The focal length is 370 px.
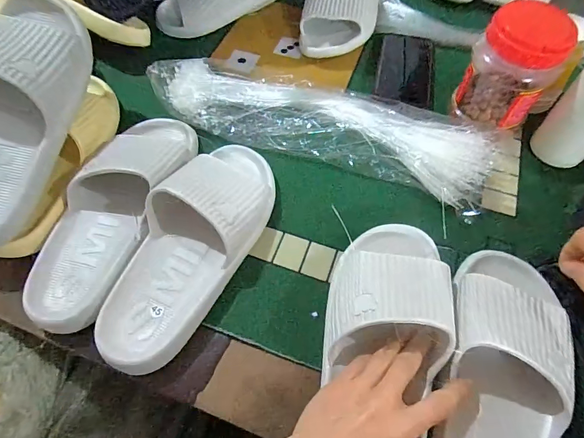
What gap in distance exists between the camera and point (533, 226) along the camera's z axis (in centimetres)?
42.3

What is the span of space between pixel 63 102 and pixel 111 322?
9.64 inches

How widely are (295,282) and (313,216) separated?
8.5cm

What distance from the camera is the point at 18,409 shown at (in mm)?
376

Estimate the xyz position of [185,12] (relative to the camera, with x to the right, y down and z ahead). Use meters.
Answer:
(-0.162, -0.315, 0.568)

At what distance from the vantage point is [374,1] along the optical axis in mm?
586

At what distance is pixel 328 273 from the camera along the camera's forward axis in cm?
39.3

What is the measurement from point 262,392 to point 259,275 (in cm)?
11.2

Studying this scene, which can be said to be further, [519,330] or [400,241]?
[400,241]

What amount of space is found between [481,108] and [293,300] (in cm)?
33.3

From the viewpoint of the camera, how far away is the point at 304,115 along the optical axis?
497 millimetres

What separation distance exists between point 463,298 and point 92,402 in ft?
1.439

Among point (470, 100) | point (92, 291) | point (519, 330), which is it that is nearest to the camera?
point (519, 330)

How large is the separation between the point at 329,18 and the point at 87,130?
0.375m

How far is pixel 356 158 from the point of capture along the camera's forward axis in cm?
46.2

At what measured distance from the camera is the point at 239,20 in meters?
0.608

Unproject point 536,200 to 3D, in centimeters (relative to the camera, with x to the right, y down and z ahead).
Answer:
(28.9, -2.1, 44.0)

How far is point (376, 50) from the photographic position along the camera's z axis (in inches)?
22.72

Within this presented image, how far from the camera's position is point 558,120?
434mm

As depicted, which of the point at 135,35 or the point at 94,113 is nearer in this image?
the point at 94,113

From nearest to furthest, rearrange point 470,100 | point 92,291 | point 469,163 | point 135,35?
point 92,291
point 469,163
point 470,100
point 135,35

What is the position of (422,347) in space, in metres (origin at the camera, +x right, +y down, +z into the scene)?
(0.113, 0.111, 0.323)

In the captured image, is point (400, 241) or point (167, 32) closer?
point (400, 241)
